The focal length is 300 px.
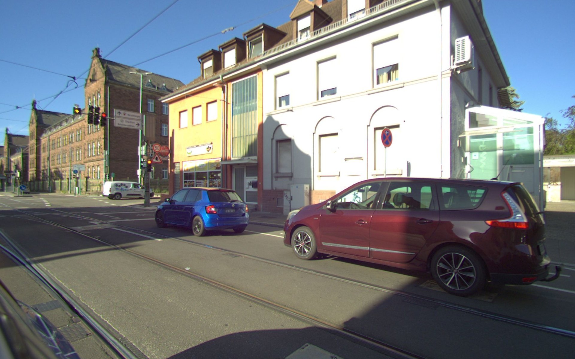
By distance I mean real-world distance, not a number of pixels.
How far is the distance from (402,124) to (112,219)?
476 inches

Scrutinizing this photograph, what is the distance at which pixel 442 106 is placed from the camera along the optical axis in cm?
986

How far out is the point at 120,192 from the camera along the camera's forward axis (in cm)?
2969

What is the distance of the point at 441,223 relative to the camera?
4120mm

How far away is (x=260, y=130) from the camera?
15.6 metres

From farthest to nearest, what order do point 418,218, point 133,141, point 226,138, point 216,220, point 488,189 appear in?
point 133,141 > point 226,138 > point 216,220 > point 418,218 > point 488,189

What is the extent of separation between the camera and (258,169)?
15.6 m

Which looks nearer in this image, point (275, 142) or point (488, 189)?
point (488, 189)

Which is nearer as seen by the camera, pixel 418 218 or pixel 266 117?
pixel 418 218

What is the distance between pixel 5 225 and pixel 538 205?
14628mm

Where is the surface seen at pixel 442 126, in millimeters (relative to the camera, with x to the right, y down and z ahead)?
(5275, -1664, 9866)

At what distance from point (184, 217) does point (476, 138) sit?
35.4 ft

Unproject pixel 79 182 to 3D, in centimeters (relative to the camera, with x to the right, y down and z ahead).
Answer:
(-3271, 71, 4794)

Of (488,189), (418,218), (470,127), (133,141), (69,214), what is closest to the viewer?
(488,189)

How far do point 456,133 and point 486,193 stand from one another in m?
7.43

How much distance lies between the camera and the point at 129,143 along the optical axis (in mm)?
49017

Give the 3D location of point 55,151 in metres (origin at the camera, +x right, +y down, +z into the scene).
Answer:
(-53.46, -6.13, 70.33)

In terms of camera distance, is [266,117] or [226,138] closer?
[266,117]

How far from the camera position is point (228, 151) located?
56.7 feet

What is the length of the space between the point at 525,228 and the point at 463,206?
69 cm

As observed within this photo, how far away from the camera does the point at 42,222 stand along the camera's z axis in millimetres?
11182

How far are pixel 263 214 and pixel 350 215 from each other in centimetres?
912

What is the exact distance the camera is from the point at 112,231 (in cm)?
893
